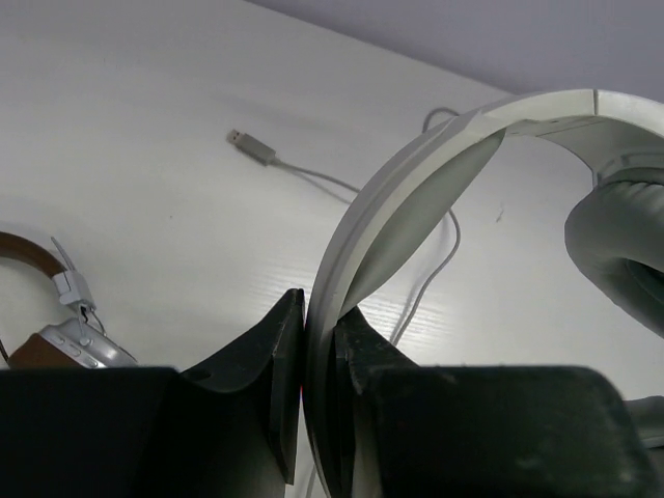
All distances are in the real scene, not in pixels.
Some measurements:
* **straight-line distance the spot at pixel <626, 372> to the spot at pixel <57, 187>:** 60.6 cm
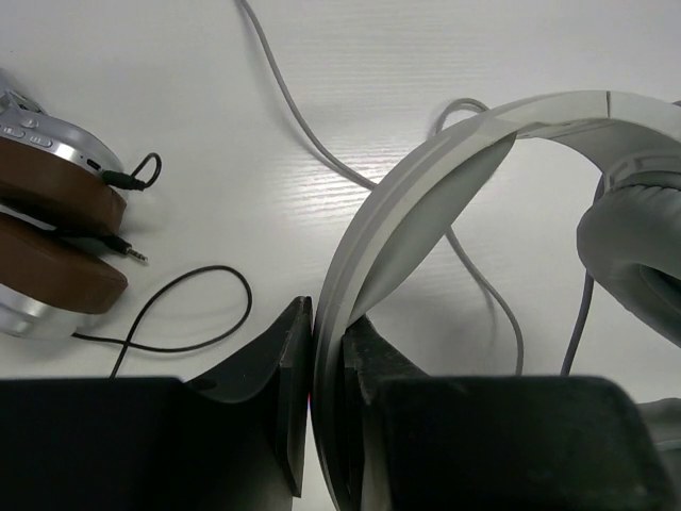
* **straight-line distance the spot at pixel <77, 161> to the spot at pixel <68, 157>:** 0.4 cm
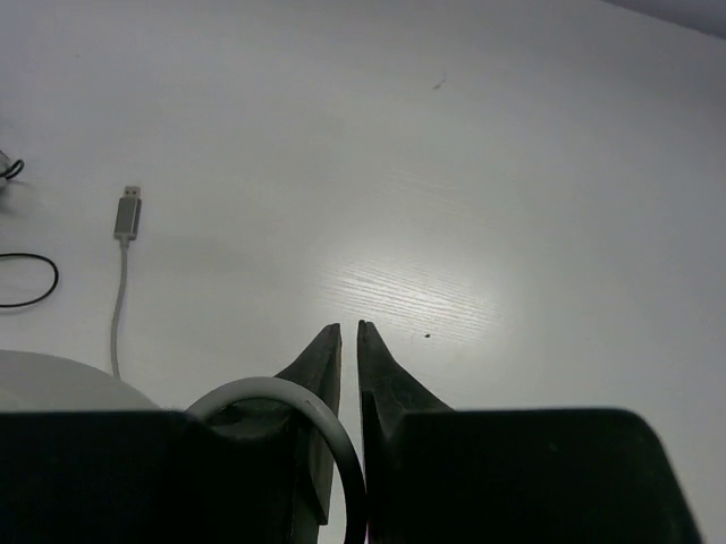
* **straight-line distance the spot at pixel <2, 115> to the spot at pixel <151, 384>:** 27.9 cm
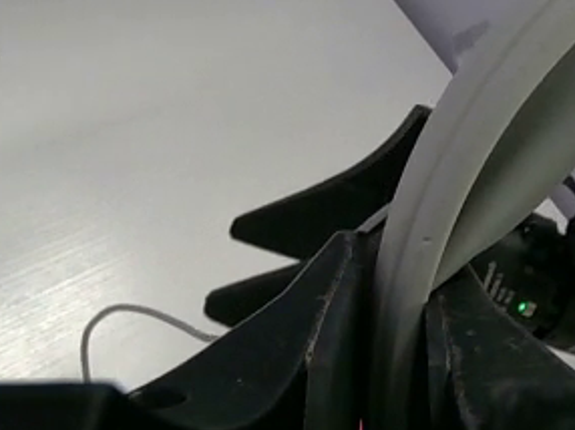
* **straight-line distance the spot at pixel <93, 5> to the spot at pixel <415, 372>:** 63.1 cm
